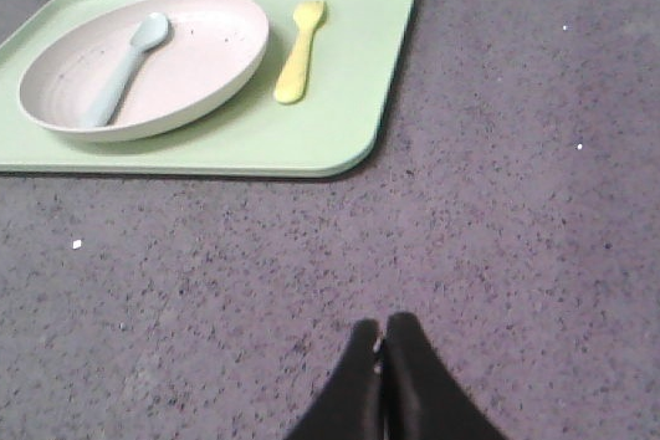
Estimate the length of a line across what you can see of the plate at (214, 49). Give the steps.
True size: about 19.1 cm
Edges: (24, 115), (267, 22)
Size in pixels = sqrt((267 - 24)^2 + (115 - 22)^2) = 260 px
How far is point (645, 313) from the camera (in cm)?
29.3
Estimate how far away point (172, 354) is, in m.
0.313
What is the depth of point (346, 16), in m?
0.538
